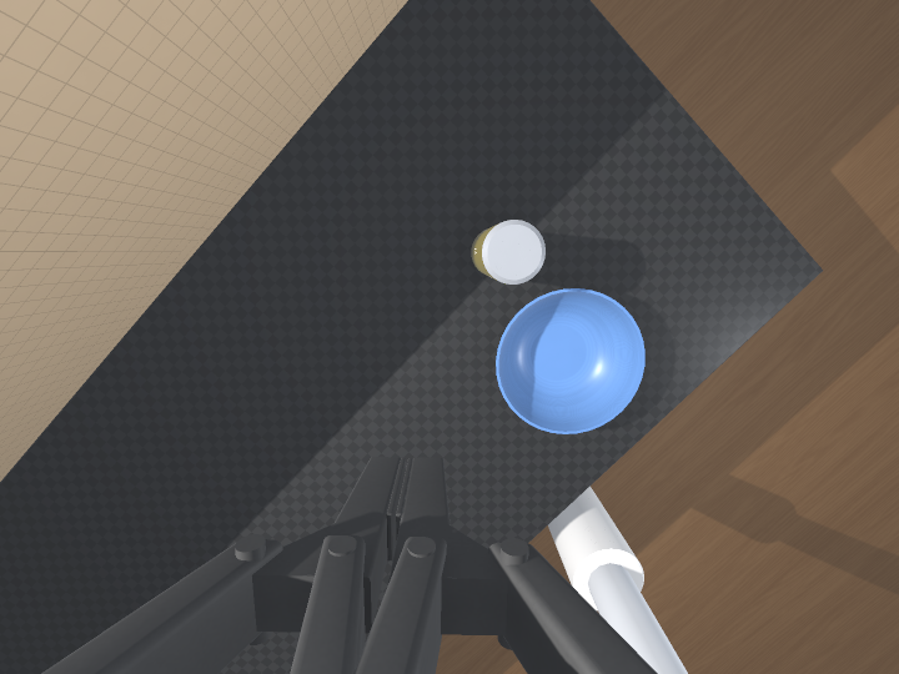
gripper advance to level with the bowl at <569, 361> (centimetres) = 40.5
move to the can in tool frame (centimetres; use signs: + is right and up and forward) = (+5.7, +5.3, +27.3)
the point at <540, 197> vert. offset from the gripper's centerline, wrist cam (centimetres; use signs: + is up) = +10.9
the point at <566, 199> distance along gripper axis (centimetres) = 41.0
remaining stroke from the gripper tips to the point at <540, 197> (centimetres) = 40.9
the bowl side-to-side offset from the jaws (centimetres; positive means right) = +14.6
